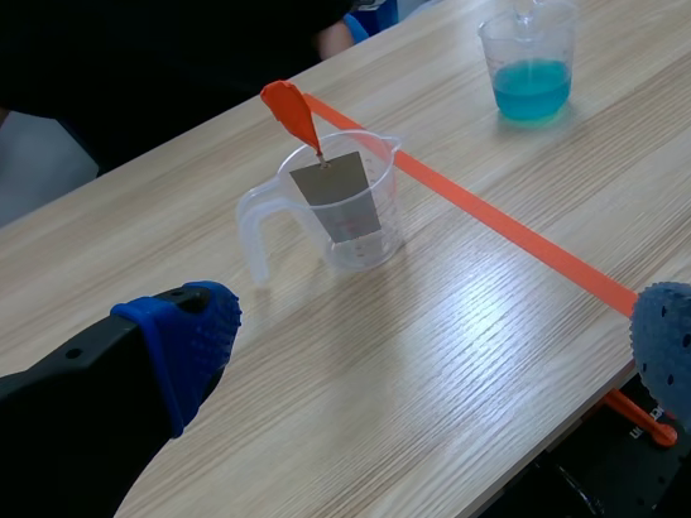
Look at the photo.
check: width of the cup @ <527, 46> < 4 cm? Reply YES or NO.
NO
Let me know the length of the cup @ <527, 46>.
11.3 cm
